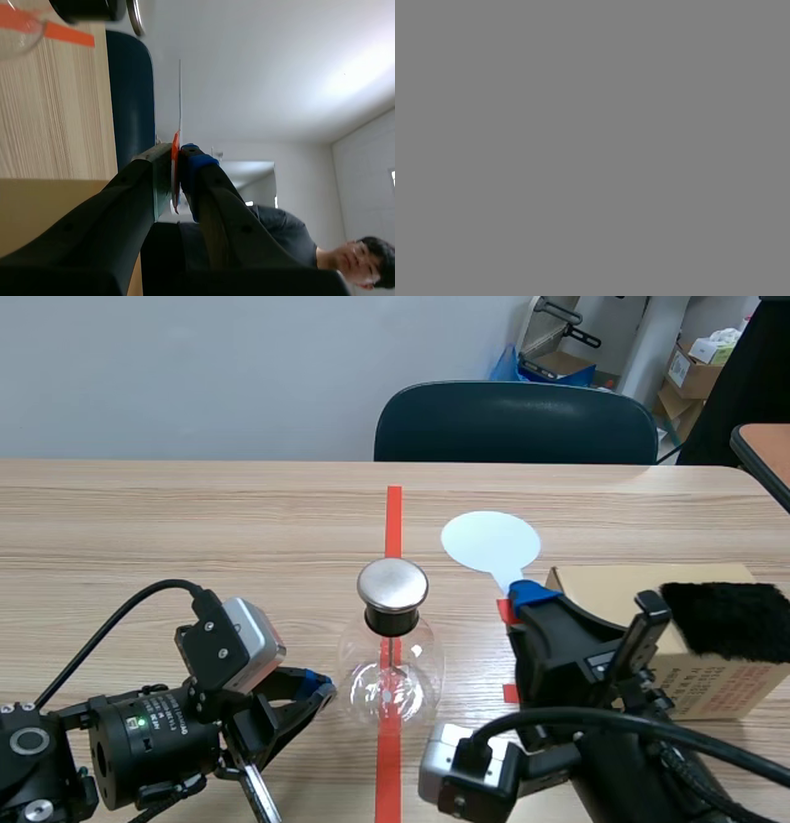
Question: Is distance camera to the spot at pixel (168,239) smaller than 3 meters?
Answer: yes

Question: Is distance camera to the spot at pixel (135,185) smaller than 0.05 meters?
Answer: no

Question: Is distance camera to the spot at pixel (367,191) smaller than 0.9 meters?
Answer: no

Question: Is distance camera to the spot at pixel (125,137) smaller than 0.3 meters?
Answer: no

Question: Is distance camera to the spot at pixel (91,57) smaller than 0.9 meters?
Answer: yes

